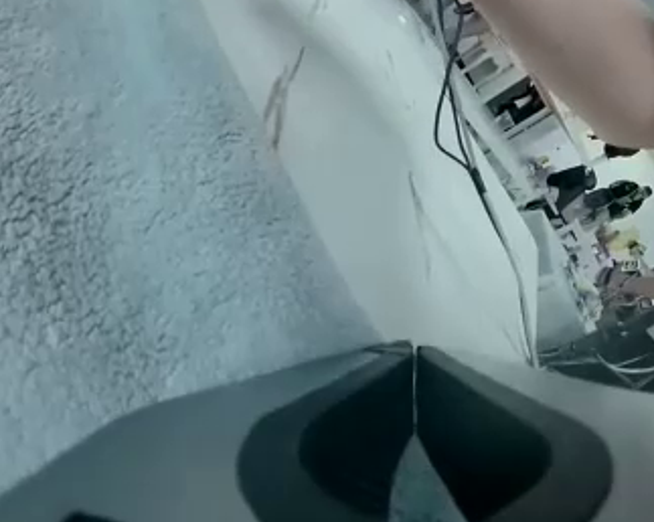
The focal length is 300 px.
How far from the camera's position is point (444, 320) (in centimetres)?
18.5

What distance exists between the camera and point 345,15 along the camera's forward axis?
0.280 m

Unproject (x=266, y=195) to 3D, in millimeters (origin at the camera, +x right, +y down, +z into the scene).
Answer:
(-26, -27, 131)

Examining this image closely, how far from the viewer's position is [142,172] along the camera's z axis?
0.319 ft

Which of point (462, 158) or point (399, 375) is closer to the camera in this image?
point (399, 375)

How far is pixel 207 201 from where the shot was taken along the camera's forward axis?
111 millimetres

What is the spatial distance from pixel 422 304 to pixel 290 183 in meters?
0.102

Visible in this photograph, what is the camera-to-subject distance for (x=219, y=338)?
97mm

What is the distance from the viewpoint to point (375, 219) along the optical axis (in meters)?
0.179

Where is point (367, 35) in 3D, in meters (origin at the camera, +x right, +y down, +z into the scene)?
(0.035, -0.267, 0.302)

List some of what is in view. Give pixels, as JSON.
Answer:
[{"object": "towel", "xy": [9, 136]}]

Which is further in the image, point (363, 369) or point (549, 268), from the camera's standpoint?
point (549, 268)

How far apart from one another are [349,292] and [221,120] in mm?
96

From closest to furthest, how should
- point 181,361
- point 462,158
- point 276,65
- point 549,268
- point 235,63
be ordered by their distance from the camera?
point 181,361, point 235,63, point 276,65, point 462,158, point 549,268

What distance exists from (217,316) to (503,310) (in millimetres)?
249

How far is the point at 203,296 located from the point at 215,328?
0.011 meters

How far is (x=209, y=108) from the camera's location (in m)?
0.125

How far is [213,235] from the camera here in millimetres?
109
